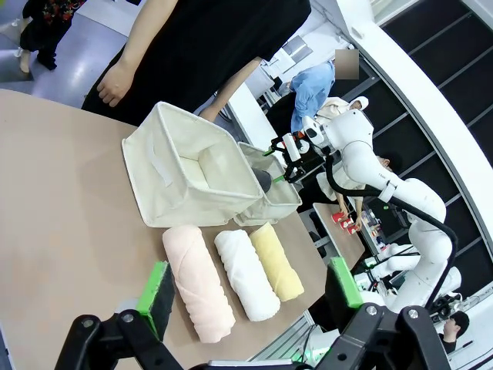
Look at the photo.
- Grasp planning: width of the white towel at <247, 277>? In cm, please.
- 8.0 cm
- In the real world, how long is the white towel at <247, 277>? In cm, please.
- I'd guess 21.3 cm.
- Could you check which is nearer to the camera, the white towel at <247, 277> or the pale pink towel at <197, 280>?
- The pale pink towel is nearer.
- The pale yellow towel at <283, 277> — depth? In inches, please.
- Approximately 27.5 in.
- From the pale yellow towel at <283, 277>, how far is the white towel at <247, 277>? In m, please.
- Roughly 0.160 m in a straight line.
